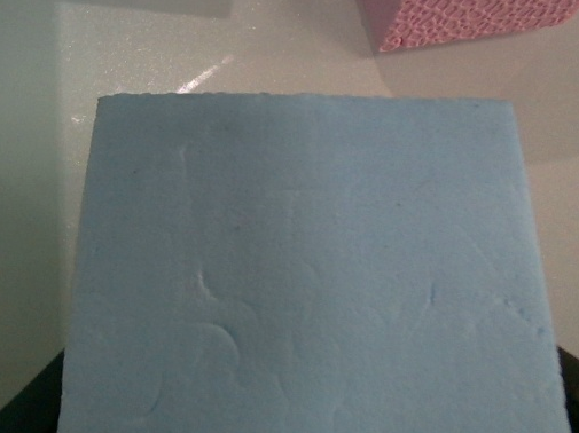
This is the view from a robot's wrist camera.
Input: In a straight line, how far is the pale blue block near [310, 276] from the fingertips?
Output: approximately 4.5 centimetres
